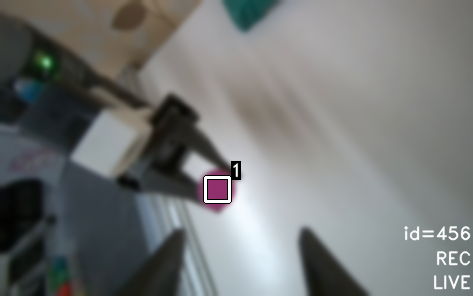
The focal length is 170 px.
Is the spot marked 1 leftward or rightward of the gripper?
left

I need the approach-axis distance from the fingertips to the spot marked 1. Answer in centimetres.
6.2

